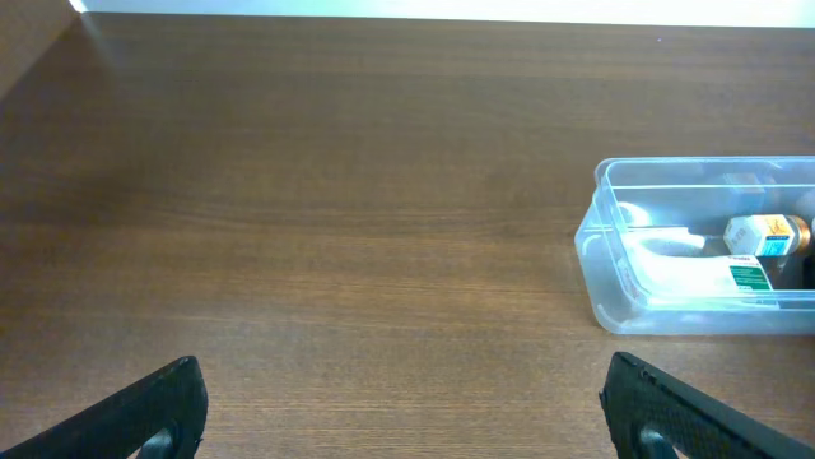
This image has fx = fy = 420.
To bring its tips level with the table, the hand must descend 10.2 inches.
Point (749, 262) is 1.5 inches above the table.
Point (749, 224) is 1.7 inches above the table.
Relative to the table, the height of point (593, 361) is 0.0 inches.
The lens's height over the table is 14.1 inches.
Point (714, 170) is 3.6 inches above the table.
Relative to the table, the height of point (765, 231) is 1.8 inches.
